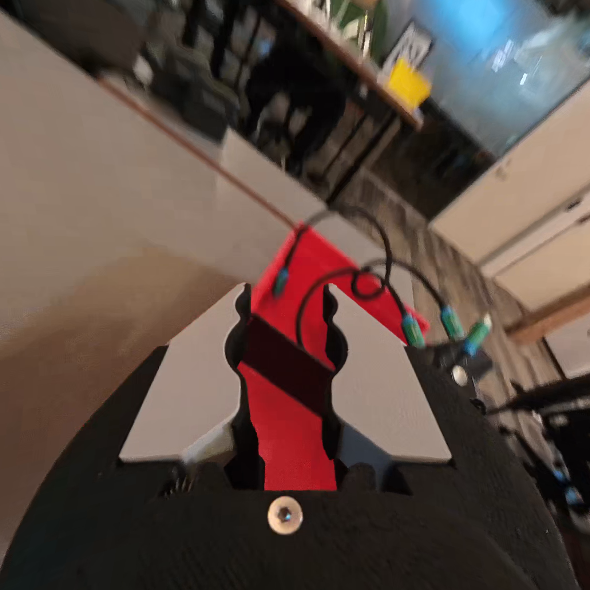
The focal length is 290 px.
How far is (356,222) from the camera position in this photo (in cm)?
268.3

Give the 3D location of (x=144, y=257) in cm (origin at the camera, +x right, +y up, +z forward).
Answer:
(-16.7, 4.0, 32.4)

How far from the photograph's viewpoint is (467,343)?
0.968 feet

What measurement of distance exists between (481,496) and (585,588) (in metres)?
1.80

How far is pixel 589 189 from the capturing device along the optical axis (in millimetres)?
3388

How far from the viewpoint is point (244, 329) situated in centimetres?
10.5

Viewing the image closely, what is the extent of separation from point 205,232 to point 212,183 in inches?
4.78

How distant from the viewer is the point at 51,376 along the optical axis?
21.3 cm

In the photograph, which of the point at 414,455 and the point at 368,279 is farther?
the point at 368,279

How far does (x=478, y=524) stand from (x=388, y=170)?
420.2 centimetres

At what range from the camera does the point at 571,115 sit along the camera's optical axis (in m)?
3.06

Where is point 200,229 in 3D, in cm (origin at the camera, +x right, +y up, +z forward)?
(-12.9, 8.8, 40.2)

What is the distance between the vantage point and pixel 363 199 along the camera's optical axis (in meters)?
3.16

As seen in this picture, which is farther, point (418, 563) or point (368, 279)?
point (368, 279)

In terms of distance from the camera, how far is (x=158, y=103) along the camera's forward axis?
0.54 m

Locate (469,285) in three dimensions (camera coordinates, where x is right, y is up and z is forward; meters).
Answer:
(2.023, 0.101, 3.480)

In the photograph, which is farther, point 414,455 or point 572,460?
point 572,460

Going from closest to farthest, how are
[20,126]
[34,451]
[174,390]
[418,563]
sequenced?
1. [418,563]
2. [174,390]
3. [34,451]
4. [20,126]

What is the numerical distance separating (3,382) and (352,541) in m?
0.26

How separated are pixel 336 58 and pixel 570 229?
377.8cm

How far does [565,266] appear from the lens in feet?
12.86

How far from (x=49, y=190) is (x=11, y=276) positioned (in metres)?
0.12

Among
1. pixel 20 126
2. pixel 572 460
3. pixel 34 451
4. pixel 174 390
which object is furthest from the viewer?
pixel 572 460
